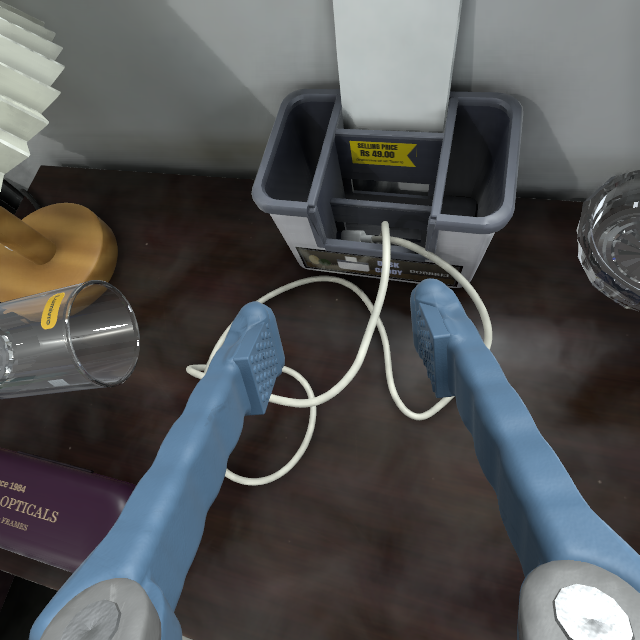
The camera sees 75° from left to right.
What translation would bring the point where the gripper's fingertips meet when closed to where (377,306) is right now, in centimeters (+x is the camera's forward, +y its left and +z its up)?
(3.8, -1.9, 1.0)

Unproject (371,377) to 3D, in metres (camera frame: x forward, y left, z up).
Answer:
(0.278, -0.034, -0.038)

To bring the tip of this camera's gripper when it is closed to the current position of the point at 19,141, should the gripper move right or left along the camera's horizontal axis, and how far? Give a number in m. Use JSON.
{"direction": "left", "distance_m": 0.149}

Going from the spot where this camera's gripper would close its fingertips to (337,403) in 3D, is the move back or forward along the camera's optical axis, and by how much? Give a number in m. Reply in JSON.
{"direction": "forward", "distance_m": 0.099}

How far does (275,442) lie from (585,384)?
19.5 cm

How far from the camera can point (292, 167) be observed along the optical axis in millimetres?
281

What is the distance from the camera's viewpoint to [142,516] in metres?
0.091

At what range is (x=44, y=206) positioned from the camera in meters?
0.388

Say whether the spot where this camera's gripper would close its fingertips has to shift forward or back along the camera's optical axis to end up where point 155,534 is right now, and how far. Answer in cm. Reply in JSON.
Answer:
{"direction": "back", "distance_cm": 8.8}

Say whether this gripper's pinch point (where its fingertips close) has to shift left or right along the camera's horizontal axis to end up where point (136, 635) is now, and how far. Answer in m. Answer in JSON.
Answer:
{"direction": "left", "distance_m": 0.039}

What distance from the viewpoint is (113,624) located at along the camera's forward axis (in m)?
0.068

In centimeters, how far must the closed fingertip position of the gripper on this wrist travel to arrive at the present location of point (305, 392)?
11.6

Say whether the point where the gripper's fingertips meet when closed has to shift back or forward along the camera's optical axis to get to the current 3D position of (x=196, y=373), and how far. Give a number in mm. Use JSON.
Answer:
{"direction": "forward", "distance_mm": 79}

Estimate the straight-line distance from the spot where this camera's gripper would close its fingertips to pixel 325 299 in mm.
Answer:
129

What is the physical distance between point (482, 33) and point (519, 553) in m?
0.240

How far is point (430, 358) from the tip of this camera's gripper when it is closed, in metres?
0.045

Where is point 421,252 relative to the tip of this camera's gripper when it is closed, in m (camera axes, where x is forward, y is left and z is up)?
(0.066, -0.048, 0.042)

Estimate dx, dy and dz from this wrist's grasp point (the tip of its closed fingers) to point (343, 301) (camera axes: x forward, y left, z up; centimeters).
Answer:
(12.4, -0.7, 1.7)

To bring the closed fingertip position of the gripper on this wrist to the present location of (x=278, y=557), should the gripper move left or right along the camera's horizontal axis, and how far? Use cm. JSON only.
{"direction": "left", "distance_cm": 3.5}

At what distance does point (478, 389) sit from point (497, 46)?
0.204m
